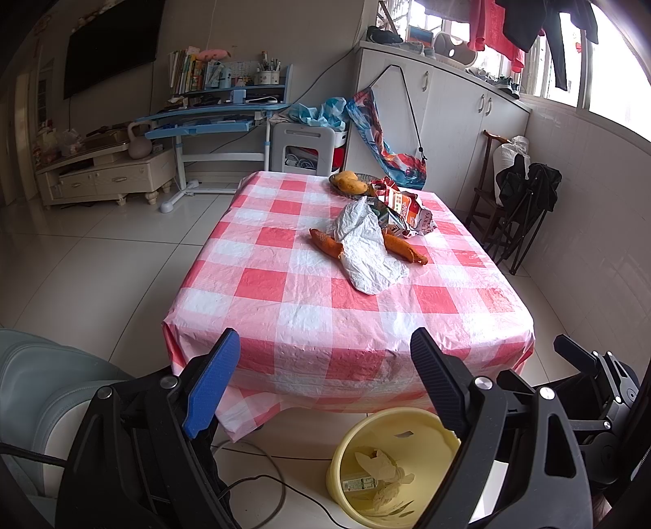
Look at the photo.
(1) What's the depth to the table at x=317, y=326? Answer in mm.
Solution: 255
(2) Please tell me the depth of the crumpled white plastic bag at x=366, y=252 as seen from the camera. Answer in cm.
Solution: 36.2
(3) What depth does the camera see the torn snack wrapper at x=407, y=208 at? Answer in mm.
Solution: 413
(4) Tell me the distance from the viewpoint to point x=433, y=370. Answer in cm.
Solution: 8.8
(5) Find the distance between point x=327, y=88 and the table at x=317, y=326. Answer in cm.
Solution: 151.0
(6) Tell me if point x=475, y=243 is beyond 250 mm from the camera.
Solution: Yes
